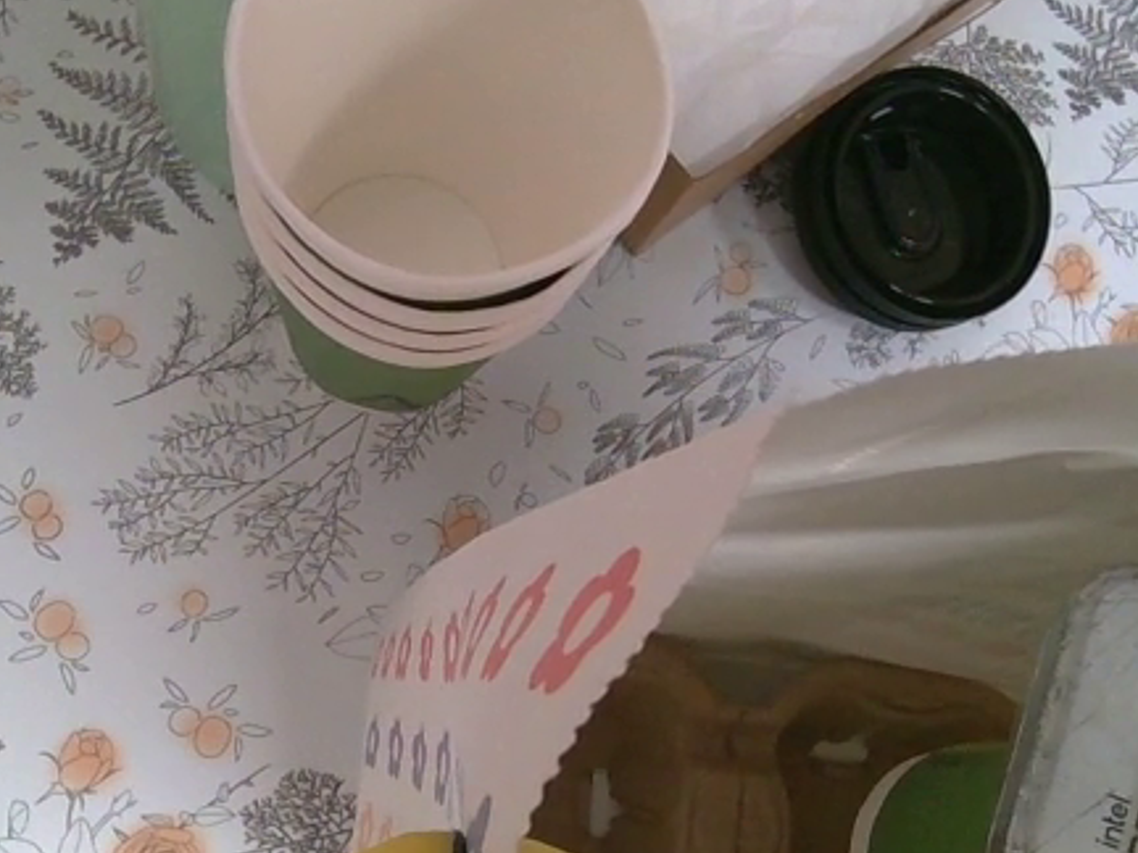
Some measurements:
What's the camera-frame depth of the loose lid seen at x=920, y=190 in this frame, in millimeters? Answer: I'd estimate 371 mm.
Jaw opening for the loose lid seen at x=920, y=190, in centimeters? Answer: I'd say 9.1 cm.
